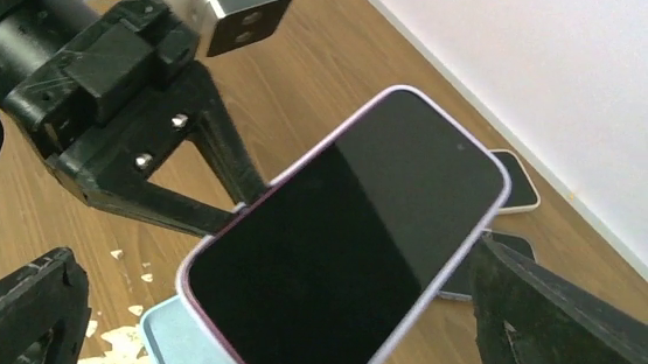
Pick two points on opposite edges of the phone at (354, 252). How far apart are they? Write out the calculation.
True size ≈ 7.7 cm
Edge pixels: (284, 173), (415, 320)
Apparent size = √((415 − 284)² + (320 − 173)²) = 197 px
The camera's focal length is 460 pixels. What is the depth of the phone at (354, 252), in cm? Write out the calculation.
Depth = focal length × true size ÷ apparent size = 460 × 7.7 ÷ 197 = 18.0 cm
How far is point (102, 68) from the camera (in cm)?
15.1
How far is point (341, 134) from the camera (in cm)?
21.2
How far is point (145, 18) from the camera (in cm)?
16.2
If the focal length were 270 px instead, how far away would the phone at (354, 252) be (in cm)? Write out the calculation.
Depth = focal length × true size ÷ apparent size = 270 × 7.7 ÷ 197 = 10.6 cm
